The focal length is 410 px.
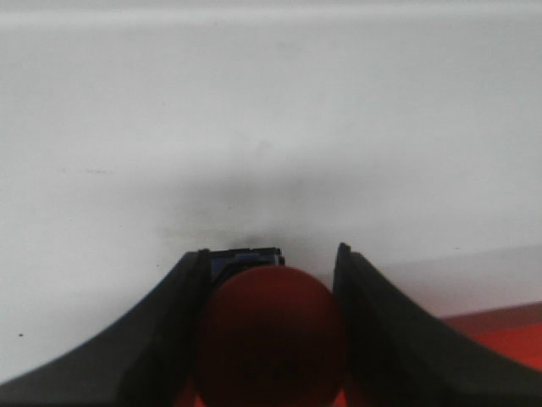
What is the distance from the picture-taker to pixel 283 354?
93 mm

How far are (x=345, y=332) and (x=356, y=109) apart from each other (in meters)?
0.151

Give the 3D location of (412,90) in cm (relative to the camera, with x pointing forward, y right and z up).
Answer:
(23.3, 7.9, 5.3)

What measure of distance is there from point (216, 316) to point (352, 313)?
3.2 centimetres

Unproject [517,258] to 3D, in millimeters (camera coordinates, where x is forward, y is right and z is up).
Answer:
(229, 134, -40)

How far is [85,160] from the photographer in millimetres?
206

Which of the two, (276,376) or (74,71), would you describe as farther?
(74,71)

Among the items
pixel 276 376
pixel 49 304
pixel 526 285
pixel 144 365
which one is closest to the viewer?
pixel 144 365

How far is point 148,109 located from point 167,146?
21 millimetres

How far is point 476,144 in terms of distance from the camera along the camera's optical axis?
23.4cm

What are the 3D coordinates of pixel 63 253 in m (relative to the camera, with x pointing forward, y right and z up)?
(0.201, -0.100, -0.033)

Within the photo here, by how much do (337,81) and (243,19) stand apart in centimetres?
6.0

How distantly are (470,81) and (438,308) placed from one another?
0.127 m

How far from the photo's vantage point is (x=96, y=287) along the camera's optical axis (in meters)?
0.201

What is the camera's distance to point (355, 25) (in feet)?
0.761

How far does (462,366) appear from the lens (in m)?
0.065

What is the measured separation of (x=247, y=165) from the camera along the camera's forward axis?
217mm

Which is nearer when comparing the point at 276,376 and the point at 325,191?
the point at 276,376

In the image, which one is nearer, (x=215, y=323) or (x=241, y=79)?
(x=215, y=323)

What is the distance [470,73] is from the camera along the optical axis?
23.8 cm

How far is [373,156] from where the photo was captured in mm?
226

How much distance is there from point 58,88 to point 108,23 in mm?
42

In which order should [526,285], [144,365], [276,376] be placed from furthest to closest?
[526,285], [276,376], [144,365]
